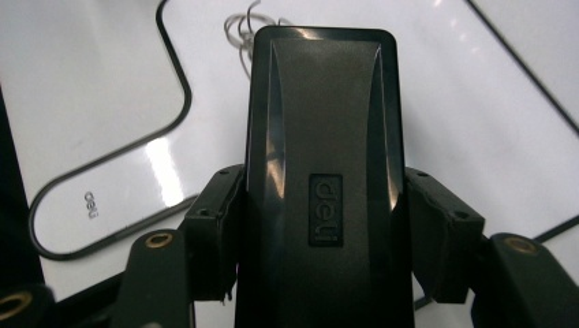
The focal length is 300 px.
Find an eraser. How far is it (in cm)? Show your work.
Position in the image: (321, 170)
Edge pixels: (246, 176), (403, 176)
Apparent size = 403 - 246 = 157 px
Real size ~ 4.2 cm
Depth = focal length * real size / apparent size = 300 * 4.2 / 157 = 8.0 cm
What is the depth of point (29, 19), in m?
0.180
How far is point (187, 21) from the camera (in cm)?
17.0
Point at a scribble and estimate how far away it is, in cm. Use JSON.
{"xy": [241, 32], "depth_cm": 16.5}
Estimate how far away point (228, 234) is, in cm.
6.7
